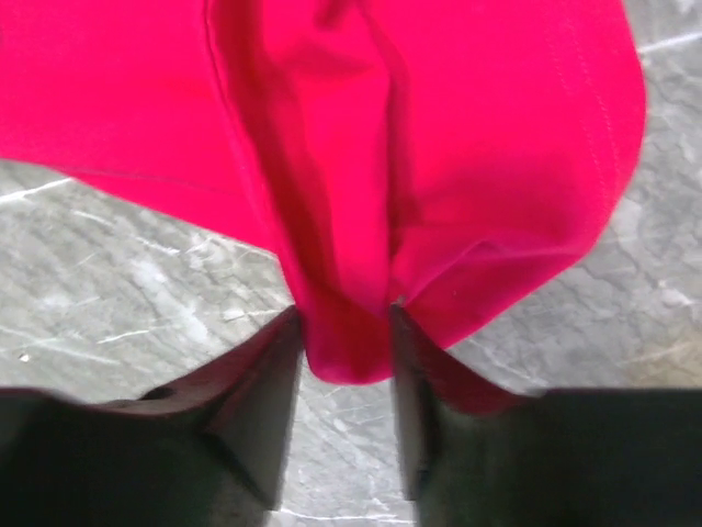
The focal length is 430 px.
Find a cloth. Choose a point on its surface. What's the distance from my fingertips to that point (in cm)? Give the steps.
Where the fingertips would meet: at (343, 315), depth ≈ 14.9 cm
Cloth: at (434, 154), depth ≈ 14.5 cm
Ahead = object depth − fingertip depth = 14.5 − 14.9 = -0.4 cm
Right of the fingertips ≈ 3.1 cm
Down from the fingertips ≈ -5.4 cm
Total distance = √(ahead² + right² + down²) = √((-0.4)² + 3.1² + (-5.4)²) = 6.2 cm
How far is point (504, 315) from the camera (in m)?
0.180
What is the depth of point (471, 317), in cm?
16.3
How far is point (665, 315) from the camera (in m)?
0.172
